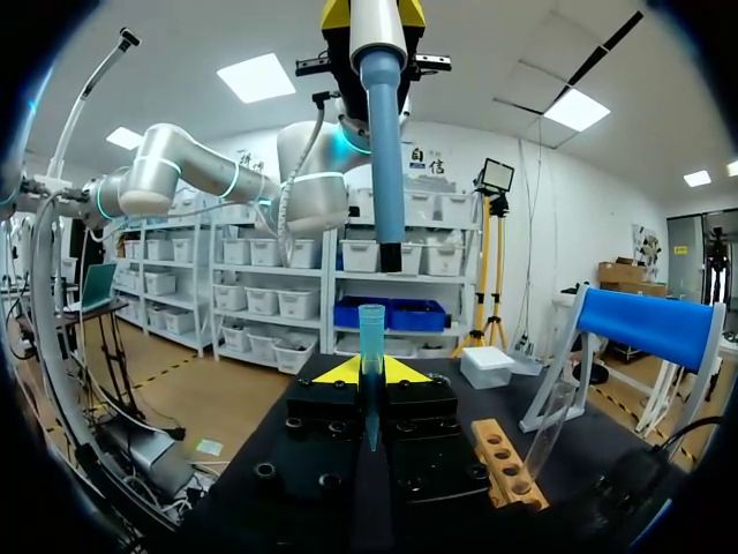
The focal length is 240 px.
What's farther from the viewpoint: the spot at <441, 134> or the spot at <348, 276>?
Farther: the spot at <441, 134>

How far is the spot at <528, 338> from where the picture was taken? A rough figure will do.
The depth is 2.3 metres.

Which is closer to where the photo was taken from, the spot at <503, 92> or the spot at <564, 264>?
the spot at <503, 92>

How far is the spot at <580, 269> from me, looking through this camera? A rough figure will do.
The spot at <580, 269> sits about 2.2 metres away.

Check: the spot at <286, 334> nearer than 0.99 metres to camera?
no

